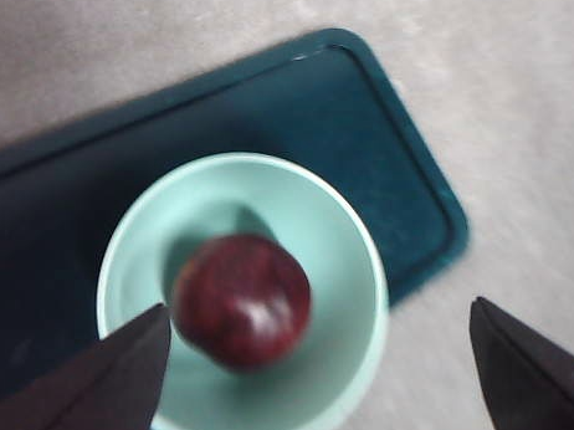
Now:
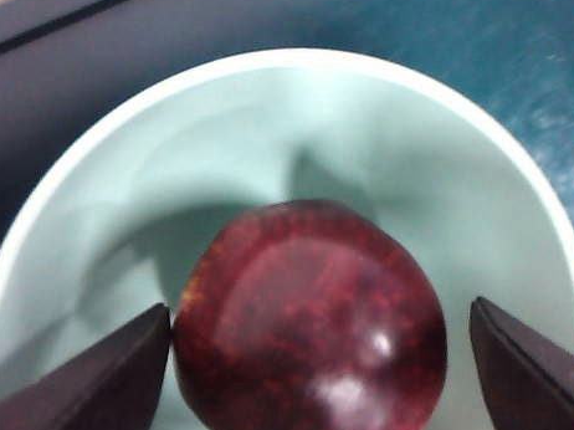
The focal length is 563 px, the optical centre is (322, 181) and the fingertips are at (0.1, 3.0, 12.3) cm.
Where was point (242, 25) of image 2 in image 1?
[208, 137]
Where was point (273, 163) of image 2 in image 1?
[225, 212]
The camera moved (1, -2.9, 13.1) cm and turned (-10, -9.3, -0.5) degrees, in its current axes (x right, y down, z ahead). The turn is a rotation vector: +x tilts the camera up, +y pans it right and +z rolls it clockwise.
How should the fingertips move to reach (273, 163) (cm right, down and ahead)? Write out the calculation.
In image 1: (225, 212)
Lens distortion: small
Without the rotation = (225, 212) rotated by (10, 9.3, 0.5) degrees = (317, 113)
Shift in y = 113 - 163 = -50 px
Pixels from centre = 113 - 181 = -68 px
Depth = (focal length × move down - pixels from centre × move ahead) / shift = (563 × (-2.9) - (-68) × 13.1) / (-50) = (-1632.7 - (-890.8)) / (-50) = -741.9 / (-50) = 14.8 cm
Right of the camera = (x - centre x) × depth / focal length = (273 - 322) × 14.8 / 563 = -1.3 cm
Down from the camera = (y - centre y) × depth / focal length = (163 - 181) × 14.8 / 563 = -0.5 cm
Offset = (right, down, depth) - fingertips = (-1.3, -0.5, 14.8) - (0.1, 3.0, 12.3) = (-1.4, -3.5, 2.5) cm
Between the fingers? no
